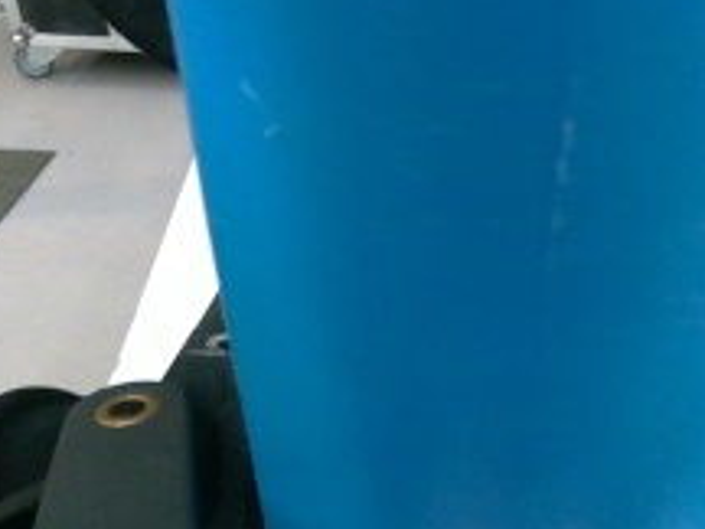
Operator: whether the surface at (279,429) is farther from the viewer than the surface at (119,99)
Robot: No.
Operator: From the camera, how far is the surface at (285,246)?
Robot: 0.050 m.
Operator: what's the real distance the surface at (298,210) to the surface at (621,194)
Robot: 0.021 m.
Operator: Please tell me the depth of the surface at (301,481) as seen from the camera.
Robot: 0.065 m.
